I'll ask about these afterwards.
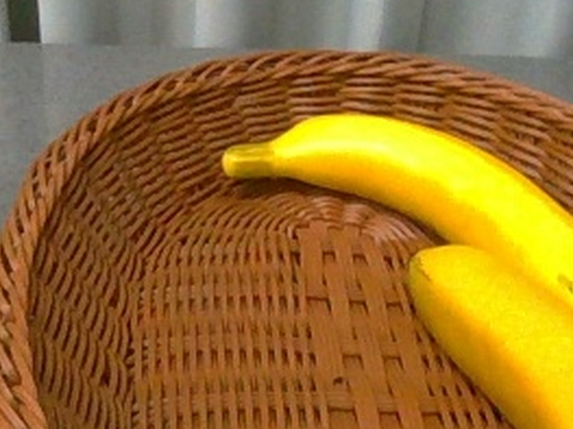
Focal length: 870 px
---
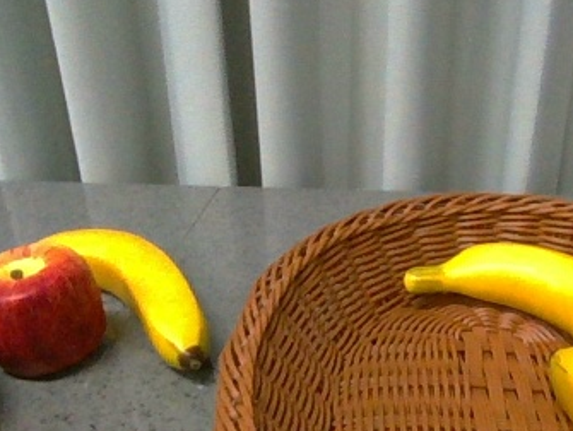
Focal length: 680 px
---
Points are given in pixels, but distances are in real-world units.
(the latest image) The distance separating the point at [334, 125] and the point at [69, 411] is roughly thirty-nine centimetres.
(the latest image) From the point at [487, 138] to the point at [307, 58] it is eighteen centimetres.
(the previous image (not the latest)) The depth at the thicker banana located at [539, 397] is twenty-seven centimetres.
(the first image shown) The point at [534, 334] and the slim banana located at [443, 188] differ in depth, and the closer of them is the point at [534, 334].
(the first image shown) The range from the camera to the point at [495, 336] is twenty-nine centimetres.
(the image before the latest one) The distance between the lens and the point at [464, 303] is thirty-one centimetres.
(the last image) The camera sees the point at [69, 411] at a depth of thirty-five centimetres.
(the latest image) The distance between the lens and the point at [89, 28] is sixty-three centimetres.
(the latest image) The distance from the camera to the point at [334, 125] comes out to sixty-six centimetres.
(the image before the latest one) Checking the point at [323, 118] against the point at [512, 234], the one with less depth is the point at [512, 234].
